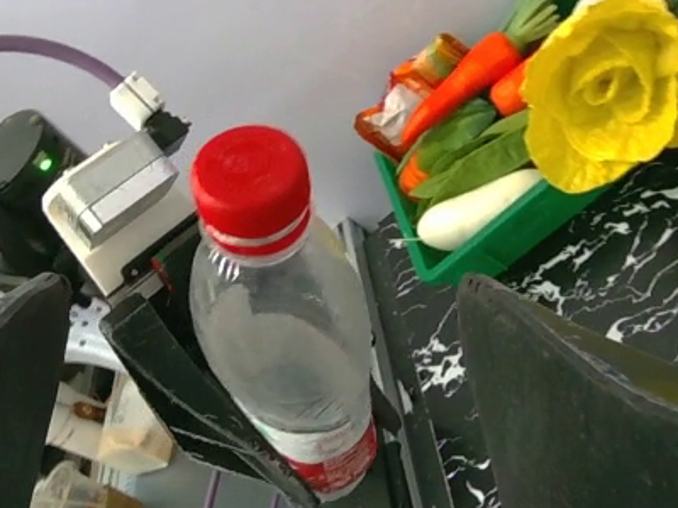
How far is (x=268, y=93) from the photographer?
0.764m

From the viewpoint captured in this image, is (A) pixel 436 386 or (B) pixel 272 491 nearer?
(A) pixel 436 386

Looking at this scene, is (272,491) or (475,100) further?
(272,491)

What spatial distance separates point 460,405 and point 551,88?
28.4 cm

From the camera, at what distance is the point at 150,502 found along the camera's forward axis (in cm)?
90.9

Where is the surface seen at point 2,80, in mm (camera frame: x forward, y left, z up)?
(714, 385, 198)

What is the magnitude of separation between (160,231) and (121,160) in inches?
2.01

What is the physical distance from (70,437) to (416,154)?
0.645 metres

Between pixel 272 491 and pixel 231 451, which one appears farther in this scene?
pixel 272 491

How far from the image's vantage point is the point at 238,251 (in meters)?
0.178

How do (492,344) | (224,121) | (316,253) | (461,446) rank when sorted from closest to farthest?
(492,344) < (316,253) < (461,446) < (224,121)

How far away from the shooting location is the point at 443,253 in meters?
0.661

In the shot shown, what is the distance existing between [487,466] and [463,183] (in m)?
0.254

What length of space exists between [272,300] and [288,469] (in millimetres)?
111

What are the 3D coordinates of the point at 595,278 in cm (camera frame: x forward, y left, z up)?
(56.9, -21.0, -1.9)

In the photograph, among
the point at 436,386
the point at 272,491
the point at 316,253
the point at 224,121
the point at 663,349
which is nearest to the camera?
the point at 316,253

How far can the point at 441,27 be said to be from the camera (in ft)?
2.410

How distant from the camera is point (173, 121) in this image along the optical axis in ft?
0.875

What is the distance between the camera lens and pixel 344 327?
0.716 ft

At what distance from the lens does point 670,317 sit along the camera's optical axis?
1.662ft

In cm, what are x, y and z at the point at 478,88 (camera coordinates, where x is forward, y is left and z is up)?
(67.0, -13.9, 16.6)

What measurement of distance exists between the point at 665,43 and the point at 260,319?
1.289 ft

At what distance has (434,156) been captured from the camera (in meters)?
0.685
